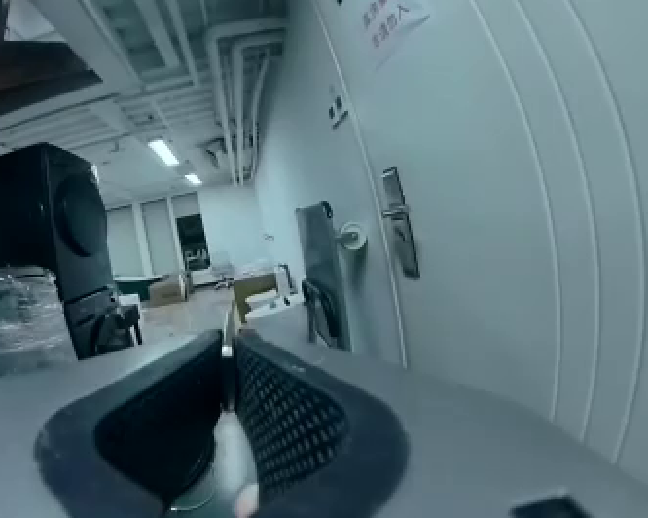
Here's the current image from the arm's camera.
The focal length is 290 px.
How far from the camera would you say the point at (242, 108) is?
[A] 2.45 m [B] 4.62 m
A
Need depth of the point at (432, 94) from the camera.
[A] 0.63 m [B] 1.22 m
A
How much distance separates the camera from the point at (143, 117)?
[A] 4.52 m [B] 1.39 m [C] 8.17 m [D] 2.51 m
D
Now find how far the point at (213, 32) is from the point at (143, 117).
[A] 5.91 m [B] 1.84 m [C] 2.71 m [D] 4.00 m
B
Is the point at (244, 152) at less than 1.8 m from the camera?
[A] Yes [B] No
B
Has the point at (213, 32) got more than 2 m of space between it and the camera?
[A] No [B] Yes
A
